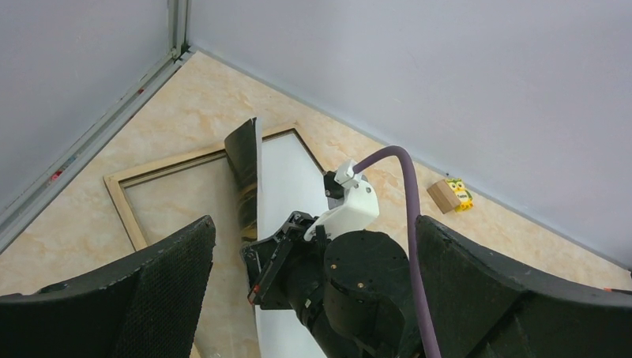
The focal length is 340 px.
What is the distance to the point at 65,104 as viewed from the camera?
48.3 centimetres

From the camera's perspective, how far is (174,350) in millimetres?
105

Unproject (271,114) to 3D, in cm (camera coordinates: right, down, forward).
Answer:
(-8.6, -12.4, 66.2)

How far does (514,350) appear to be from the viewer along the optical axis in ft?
0.242

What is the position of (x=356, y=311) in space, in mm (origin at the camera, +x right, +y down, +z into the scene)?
(26, 85, 219)

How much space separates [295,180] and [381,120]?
0.245m

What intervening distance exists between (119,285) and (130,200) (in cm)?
45.7

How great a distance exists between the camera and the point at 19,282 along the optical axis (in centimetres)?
38.7

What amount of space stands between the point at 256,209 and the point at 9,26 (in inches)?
12.61

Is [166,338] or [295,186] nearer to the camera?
[166,338]

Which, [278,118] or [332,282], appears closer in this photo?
[332,282]

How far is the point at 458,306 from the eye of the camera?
0.102 meters

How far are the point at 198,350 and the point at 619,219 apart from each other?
2.886ft

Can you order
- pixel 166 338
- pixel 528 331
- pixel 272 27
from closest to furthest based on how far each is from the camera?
1. pixel 528 331
2. pixel 166 338
3. pixel 272 27

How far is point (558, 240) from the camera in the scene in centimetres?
77.5

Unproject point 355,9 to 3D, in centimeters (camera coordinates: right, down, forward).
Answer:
(6.6, -28.5, 57.2)

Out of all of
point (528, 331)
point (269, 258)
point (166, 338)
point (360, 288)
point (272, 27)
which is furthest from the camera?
point (272, 27)

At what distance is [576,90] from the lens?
0.569m

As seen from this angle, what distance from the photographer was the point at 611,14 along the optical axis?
0.483 m

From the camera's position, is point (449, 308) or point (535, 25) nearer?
point (449, 308)

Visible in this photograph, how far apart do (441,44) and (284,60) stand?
0.292 m

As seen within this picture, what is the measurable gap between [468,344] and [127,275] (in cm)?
9.3

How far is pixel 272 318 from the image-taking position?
0.463 metres
